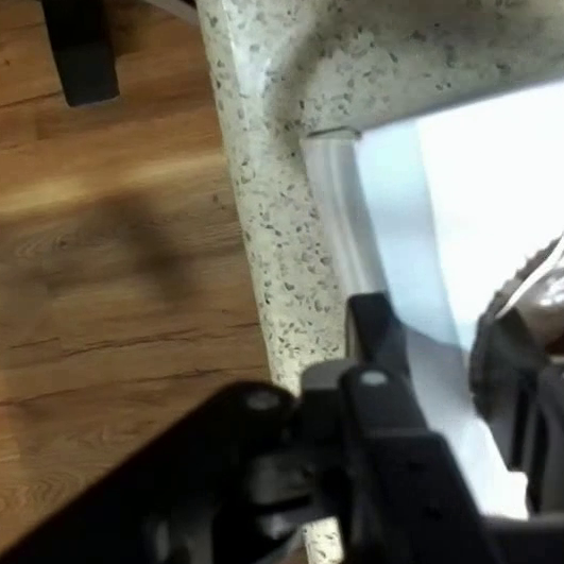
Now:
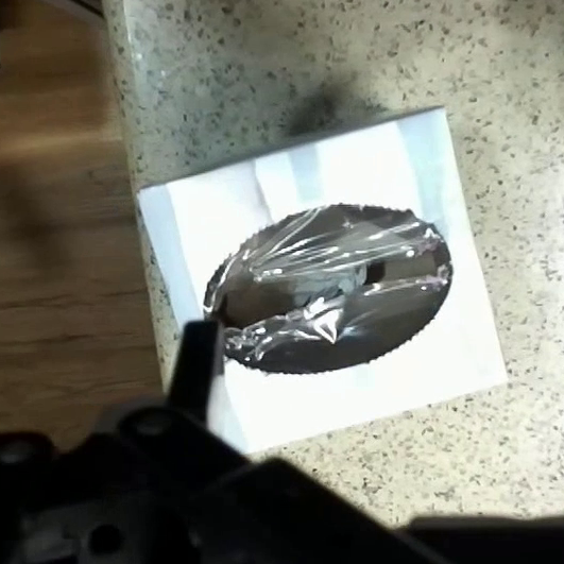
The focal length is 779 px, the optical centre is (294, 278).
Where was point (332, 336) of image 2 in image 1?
hidden
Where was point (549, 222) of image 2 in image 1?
out of view
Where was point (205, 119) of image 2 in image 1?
[327, 104]
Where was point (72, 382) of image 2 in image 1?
hidden
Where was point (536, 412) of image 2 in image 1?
out of view
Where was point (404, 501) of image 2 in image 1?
out of view
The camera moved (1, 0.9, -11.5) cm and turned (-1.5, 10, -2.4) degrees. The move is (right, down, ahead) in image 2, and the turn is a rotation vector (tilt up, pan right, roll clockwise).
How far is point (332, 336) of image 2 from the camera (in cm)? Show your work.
Same point in image 1: hidden, so can't triangulate
Estimated depth ≈ 29.4 cm
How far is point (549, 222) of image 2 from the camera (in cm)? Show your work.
Same point in image 1: out of view, so can't triangulate
Estimated depth ≈ 42.6 cm
